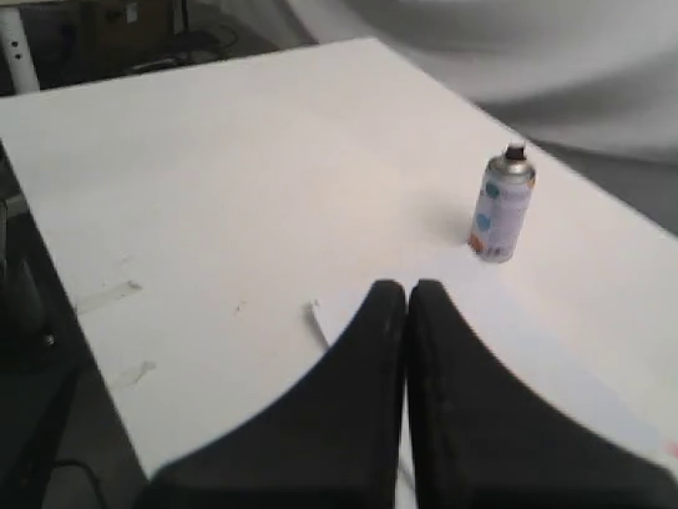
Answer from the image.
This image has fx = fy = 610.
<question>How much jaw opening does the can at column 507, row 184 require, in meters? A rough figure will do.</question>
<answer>Just about 0.06 meters.</answer>
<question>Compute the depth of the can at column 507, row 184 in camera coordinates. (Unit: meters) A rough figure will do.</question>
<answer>It's 0.71 meters away.</answer>
